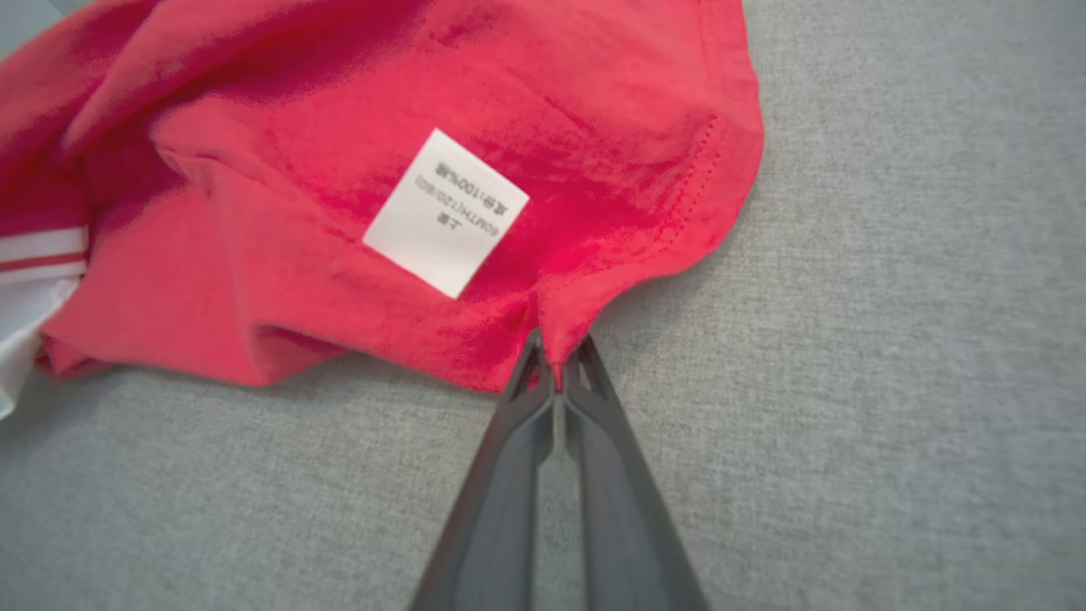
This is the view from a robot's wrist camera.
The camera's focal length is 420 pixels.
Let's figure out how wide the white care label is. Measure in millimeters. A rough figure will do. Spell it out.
Twenty-six millimetres
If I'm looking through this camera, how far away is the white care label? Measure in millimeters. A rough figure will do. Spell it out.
Ninety-eight millimetres
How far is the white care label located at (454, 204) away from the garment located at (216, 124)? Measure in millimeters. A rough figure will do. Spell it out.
Seventy-one millimetres
